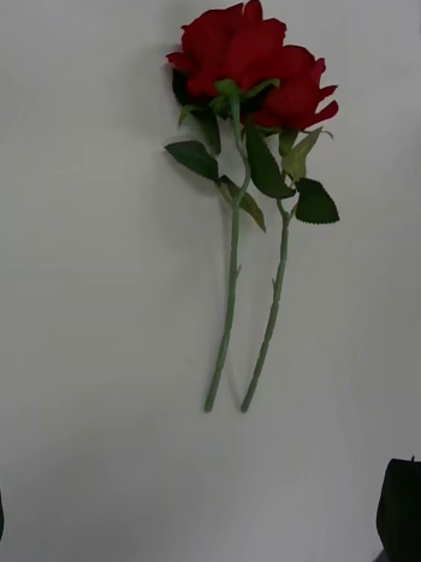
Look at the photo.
Of the spot at (244, 448) and the spot at (417, 297), the camera is closer to the spot at (244, 448).
Of the spot at (22, 152) and the spot at (348, 274), the camera is closer to the spot at (22, 152).
Of the spot at (384, 448) and the spot at (189, 238), the camera is closer to the spot at (189, 238).
